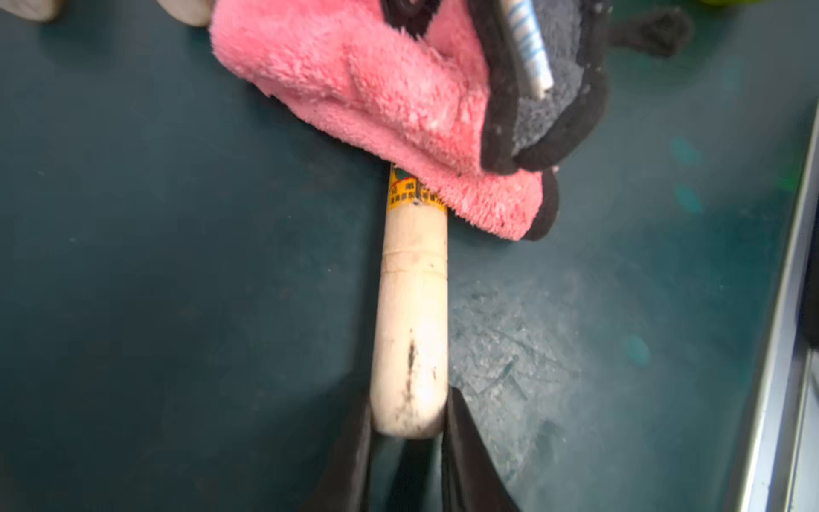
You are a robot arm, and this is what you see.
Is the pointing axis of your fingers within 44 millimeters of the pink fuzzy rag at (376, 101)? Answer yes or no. no
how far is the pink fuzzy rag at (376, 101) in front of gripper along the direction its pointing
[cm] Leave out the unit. 2.9
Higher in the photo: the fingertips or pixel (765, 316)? pixel (765, 316)
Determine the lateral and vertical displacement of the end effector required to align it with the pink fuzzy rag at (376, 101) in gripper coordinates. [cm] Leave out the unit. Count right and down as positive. -0.9, -8.6
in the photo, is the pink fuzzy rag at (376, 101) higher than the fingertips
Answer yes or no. yes
